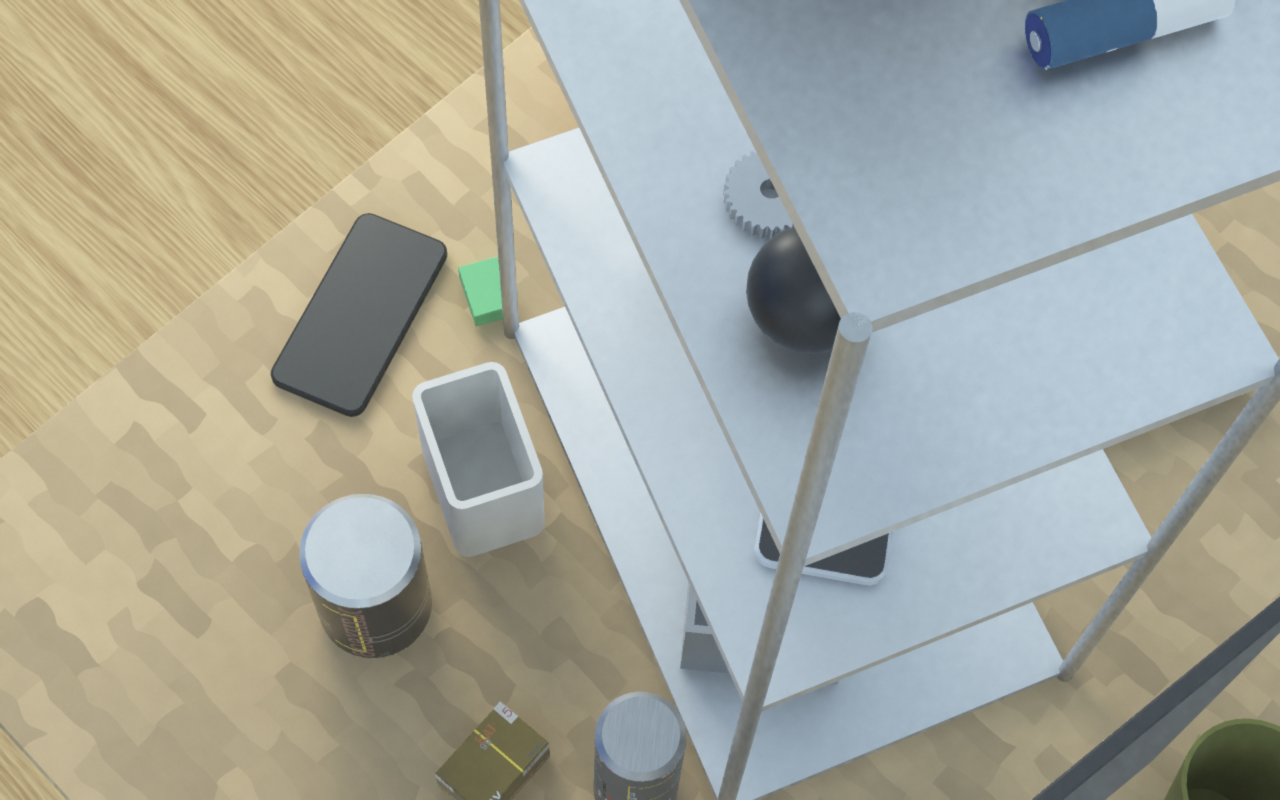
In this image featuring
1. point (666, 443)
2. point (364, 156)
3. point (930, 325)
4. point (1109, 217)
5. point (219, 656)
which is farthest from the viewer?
point (364, 156)

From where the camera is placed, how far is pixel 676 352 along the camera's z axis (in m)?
1.174

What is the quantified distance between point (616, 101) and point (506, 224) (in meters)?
0.326

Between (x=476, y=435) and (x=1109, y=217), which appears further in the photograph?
(x=476, y=435)

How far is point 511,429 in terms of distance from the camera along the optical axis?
135.8cm

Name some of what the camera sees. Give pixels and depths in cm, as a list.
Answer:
- box (494, 759): 128.0 cm
- can (367, 575): 124.8 cm

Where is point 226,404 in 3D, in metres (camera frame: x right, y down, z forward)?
(-0.283, 0.003, 1.412)

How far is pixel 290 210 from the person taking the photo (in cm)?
245.2

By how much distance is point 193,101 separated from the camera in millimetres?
2511

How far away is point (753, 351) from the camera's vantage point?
0.922 meters

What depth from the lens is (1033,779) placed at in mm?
1319

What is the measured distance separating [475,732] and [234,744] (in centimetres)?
15.9

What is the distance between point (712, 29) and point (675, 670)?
26.92 inches

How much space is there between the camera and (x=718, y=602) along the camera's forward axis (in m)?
1.113

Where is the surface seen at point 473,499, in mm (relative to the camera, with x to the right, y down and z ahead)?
(-104, 62, 1295)

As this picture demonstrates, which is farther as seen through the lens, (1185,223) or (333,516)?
(333,516)

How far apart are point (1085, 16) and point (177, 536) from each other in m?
0.842

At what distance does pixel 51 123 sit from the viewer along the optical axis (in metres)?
2.493
